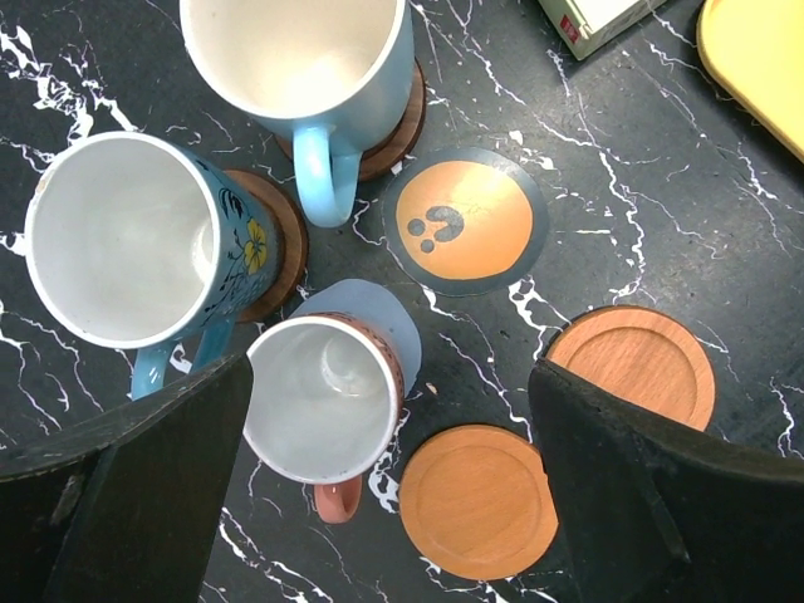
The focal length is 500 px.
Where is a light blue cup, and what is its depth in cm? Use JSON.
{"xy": [148, 256], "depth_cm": 25.1}
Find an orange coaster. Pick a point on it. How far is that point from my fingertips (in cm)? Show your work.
Where the fingertips would meet: at (386, 367), depth ~ 14.9 cm
Orange coaster: at (475, 501), depth ~ 27.7 cm
Ahead = object depth - fingertip depth = 27.7 - 14.9 = 12.8 cm
Right of the fingertips ~ 4.8 cm
Down from the fingertips ~ 9.2 cm
Straight-line distance = sqrt(ahead**2 + right**2 + down**2) = sqrt(12.8**2 + 4.8**2 + 9.2**2) = 16.5 cm
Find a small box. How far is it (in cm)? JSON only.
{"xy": [587, 24], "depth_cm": 22.7}
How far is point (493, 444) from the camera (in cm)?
27.2
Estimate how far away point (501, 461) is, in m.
0.273
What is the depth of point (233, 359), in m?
0.137
